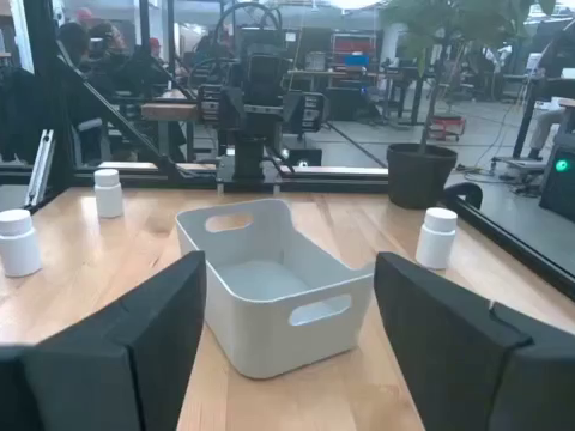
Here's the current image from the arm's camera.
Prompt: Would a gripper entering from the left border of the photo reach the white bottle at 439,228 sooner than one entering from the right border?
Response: no

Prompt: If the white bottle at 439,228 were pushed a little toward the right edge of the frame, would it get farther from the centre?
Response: yes

